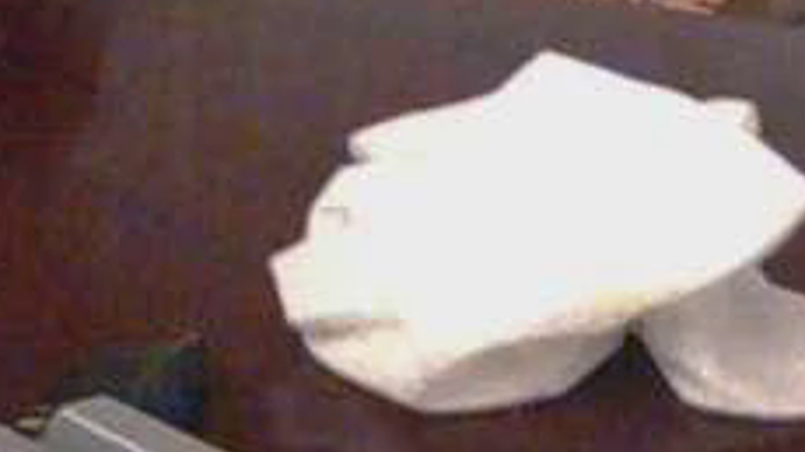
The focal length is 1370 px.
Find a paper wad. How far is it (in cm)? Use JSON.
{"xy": [544, 240], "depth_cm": 20.2}
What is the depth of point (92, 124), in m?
0.315
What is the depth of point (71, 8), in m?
0.399
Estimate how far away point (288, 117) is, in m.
0.324
